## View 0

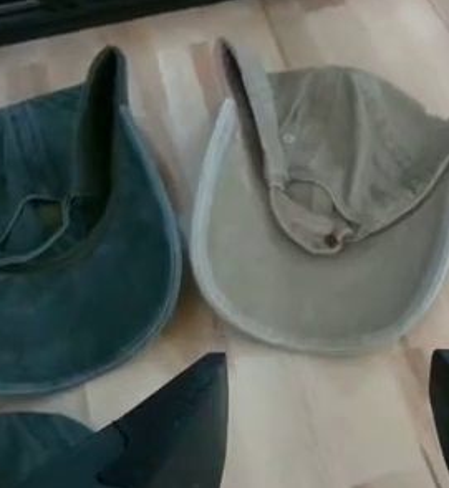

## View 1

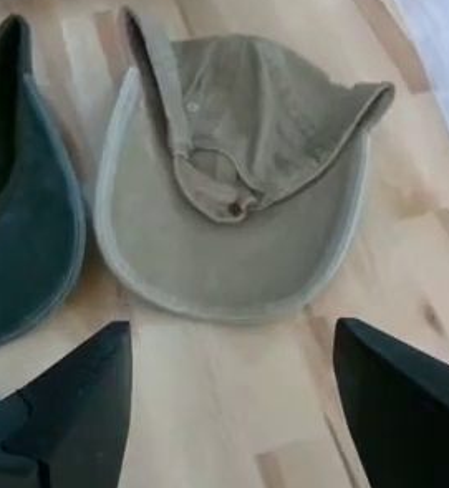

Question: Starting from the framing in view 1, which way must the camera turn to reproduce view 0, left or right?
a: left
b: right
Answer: a

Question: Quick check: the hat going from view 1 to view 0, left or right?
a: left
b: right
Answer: b

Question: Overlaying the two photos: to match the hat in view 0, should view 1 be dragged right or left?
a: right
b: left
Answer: a

